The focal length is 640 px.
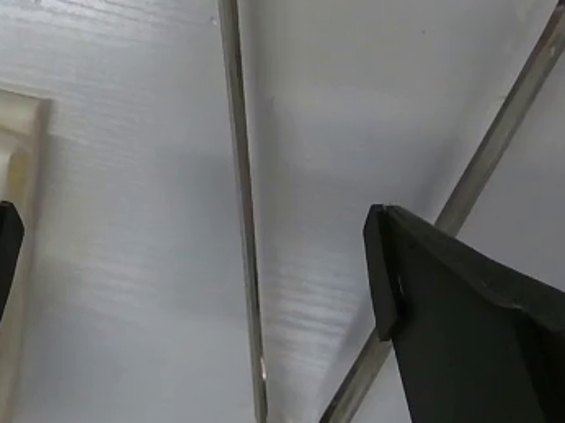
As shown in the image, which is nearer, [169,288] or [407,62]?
[407,62]

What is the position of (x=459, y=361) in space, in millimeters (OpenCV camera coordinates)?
(27, 23, 107)

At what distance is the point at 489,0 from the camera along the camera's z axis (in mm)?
221

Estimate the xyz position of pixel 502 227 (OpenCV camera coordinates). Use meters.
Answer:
(0.079, 0.005, 0.245)

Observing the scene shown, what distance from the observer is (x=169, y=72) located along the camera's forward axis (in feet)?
0.743

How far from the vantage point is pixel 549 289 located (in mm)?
102

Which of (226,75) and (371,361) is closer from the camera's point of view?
(226,75)

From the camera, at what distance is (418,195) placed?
0.241 m

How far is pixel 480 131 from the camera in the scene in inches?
9.23

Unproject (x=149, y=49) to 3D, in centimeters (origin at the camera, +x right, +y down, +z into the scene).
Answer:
(-4.8, -5.8, 22.4)

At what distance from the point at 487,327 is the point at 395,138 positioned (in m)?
0.146

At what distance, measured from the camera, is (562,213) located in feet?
0.800

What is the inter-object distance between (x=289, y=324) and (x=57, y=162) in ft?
0.356

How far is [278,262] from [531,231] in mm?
93

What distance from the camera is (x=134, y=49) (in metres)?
0.224

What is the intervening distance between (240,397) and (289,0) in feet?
0.510

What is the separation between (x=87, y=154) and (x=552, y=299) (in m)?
0.180

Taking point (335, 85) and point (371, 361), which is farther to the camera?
point (371, 361)

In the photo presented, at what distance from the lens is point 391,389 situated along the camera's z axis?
0.867ft

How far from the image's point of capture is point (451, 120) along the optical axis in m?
0.233

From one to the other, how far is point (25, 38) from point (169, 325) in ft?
0.405
